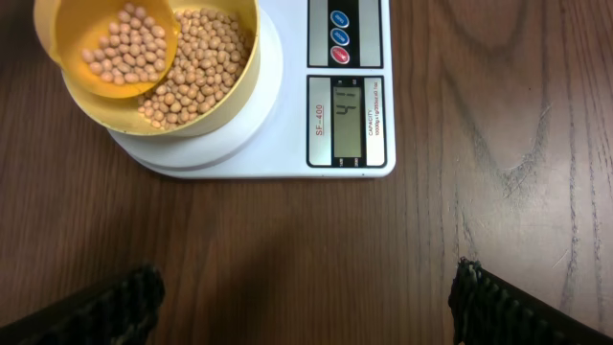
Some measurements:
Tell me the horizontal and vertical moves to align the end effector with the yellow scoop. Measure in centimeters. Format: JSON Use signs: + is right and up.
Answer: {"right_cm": -13.3, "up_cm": 7.3}
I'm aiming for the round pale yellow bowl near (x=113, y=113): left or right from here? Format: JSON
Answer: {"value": "left"}
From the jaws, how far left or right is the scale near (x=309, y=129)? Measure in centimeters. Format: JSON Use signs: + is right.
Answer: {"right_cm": 0.1}
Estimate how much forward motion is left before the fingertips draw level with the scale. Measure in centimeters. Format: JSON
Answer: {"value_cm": 13.6}
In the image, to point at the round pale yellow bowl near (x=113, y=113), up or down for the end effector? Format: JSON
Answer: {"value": "up"}
